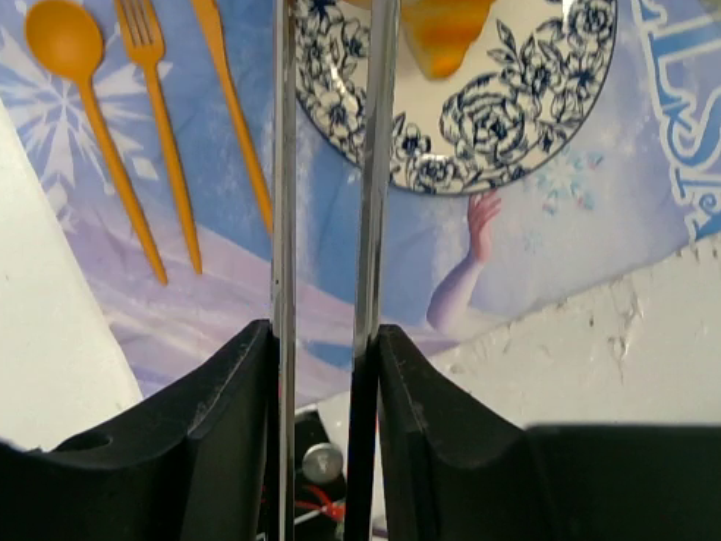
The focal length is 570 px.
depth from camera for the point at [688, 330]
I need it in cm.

roughly 44.5 cm

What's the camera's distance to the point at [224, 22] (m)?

roughly 0.343 m

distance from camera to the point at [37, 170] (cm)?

roughly 33.9 cm

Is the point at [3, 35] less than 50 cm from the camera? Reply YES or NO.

YES

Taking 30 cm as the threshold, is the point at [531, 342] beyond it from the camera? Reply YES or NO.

YES

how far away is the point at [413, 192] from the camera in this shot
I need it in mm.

roughly 383 mm

